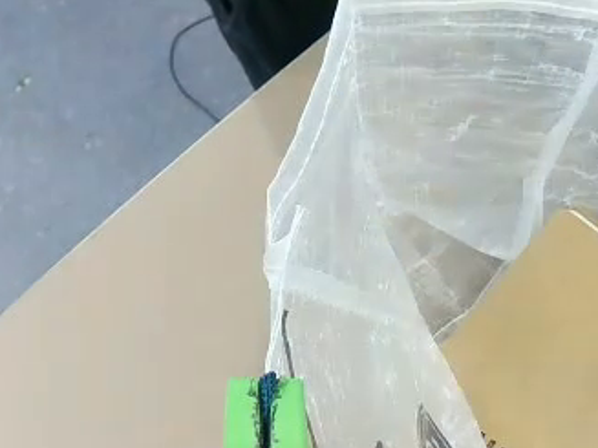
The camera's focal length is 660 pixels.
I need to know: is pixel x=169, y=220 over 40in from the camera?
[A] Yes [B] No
B
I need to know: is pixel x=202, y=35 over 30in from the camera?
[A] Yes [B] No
A
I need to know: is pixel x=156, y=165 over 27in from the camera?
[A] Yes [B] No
A
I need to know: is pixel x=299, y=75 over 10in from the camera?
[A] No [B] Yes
B
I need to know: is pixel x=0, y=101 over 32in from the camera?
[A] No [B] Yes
B
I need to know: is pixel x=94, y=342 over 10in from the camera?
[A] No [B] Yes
B
